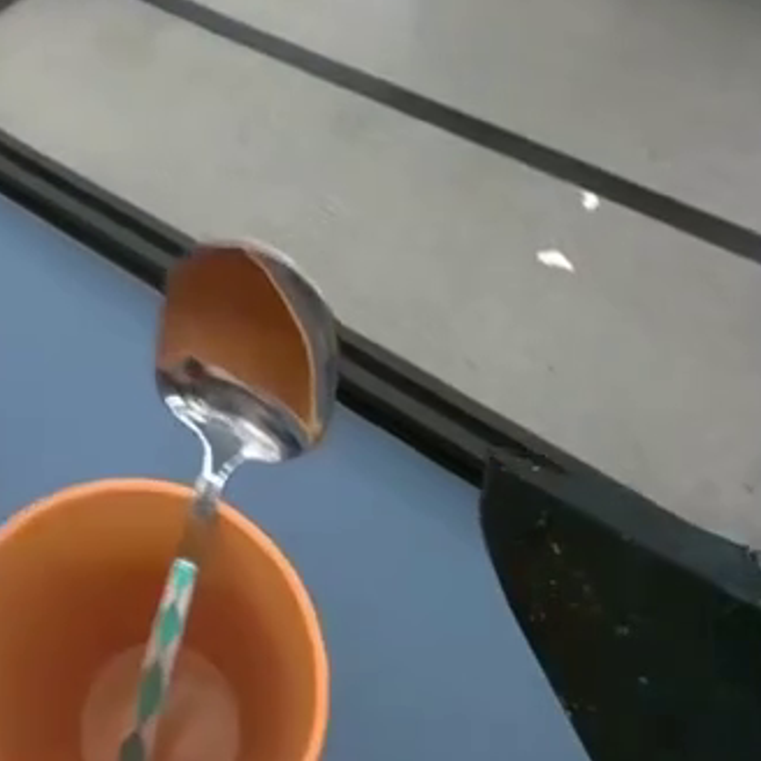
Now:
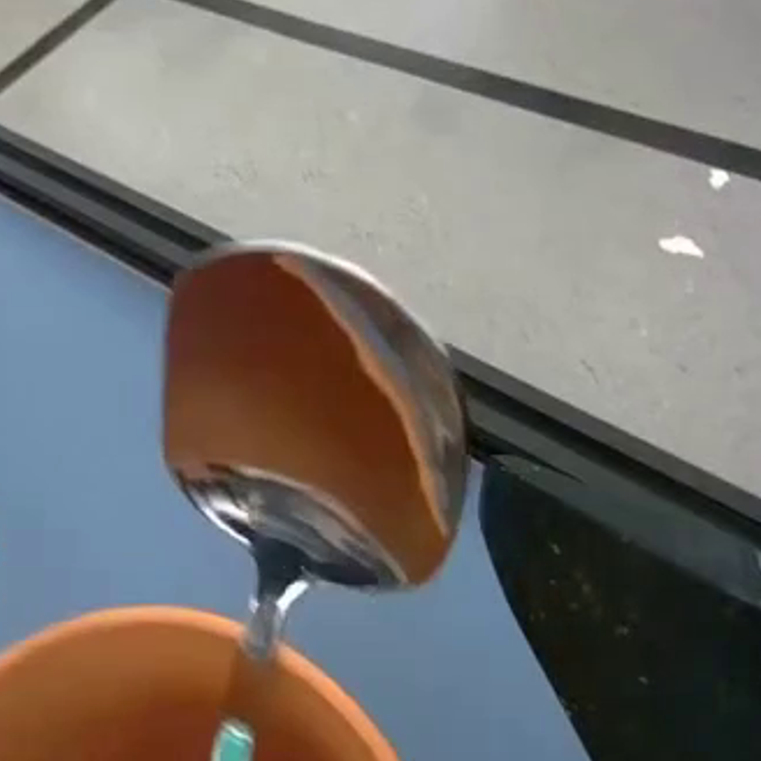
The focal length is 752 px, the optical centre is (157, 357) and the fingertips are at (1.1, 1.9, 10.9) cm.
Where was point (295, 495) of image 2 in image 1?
[239, 397]
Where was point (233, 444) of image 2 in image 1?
[204, 353]
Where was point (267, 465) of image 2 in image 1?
[223, 366]
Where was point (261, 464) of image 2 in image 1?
[220, 364]
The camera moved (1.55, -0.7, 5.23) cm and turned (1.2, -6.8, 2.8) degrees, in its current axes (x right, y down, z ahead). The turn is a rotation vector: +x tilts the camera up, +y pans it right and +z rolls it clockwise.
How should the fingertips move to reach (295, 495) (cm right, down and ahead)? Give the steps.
Same point in image 1: (239, 397)
Lens distortion: small
Corrected for the turn = (239, 397) rotated by (-1.2, 6.8, -2.8) degrees = (333, 407)
Shift in y = 407 - 495 = -88 px
Pixels from centre = 407 - 357 = 50 px
Depth = (focal length × move down - pixels from centre × move ahead) / shift = (752 × (-0.7) - 50 × 5.23) / (-88) = (-526.4 - 261.5) / (-88) = -787.9 / (-88) = 9.0 cm
Right of the camera = (x - centre x) × depth / focal length = (295 - 157) × 9.0 / 752 = 1.7 cm
Down from the camera = (y - centre y) × depth / focal length = (495 - 357) × 9.0 / 752 = 1.7 cm
Offset = (right, down, depth) - fingertips = (1.7, 1.7, 9.0) - (1.1, 1.9, 10.9) = (0.6, -0.2, -1.9) cm
Would the fingertips close on that exact spot? yes
